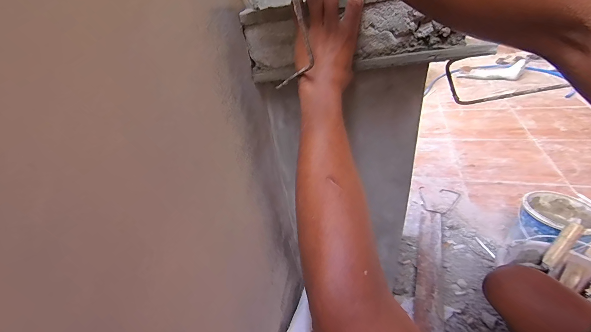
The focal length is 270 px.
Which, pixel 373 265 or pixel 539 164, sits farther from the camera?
pixel 539 164

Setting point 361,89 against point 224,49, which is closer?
point 224,49

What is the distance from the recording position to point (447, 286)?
770 mm

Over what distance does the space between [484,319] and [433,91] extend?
6.001 feet

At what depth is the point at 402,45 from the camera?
1.222ft

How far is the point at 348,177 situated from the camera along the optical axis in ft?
0.855

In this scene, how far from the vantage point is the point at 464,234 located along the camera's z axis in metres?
0.959

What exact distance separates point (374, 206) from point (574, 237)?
501 mm

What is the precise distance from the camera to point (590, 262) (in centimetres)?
60.8

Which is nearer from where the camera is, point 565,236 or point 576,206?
point 565,236

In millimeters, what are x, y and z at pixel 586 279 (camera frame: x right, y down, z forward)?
(645, 253, 594)

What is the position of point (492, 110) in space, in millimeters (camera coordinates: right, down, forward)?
(1267, -354, 1719)

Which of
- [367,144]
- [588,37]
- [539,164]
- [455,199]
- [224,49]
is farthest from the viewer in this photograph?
[539,164]

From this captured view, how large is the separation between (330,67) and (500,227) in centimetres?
101.3

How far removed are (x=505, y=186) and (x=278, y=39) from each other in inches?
47.66

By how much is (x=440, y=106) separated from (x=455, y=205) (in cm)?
99.5

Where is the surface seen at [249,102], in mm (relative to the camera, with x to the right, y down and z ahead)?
(-75, -103, 431)

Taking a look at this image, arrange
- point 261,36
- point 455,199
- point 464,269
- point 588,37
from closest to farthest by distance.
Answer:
1. point 588,37
2. point 261,36
3. point 464,269
4. point 455,199

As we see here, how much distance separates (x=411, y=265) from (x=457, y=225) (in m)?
0.280

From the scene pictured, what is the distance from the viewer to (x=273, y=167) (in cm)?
54.0

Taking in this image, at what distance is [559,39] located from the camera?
20.2 centimetres

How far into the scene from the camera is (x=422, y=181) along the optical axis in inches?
48.70

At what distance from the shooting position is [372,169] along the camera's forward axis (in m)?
0.535
